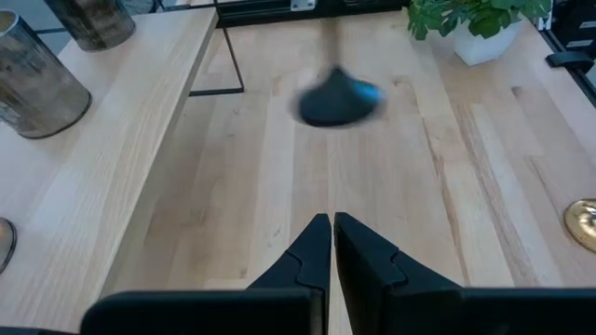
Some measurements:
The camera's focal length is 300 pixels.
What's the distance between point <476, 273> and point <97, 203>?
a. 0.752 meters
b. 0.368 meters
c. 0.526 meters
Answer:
b.
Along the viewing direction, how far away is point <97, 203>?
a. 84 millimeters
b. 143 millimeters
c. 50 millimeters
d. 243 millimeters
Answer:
d.
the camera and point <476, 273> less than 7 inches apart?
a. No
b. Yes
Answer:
a.
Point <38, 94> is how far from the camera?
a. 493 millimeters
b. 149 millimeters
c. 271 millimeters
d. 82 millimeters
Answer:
c.
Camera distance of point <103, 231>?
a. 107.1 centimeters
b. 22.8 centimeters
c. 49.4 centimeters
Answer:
b.
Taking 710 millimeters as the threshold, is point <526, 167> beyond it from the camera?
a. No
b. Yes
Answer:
a.
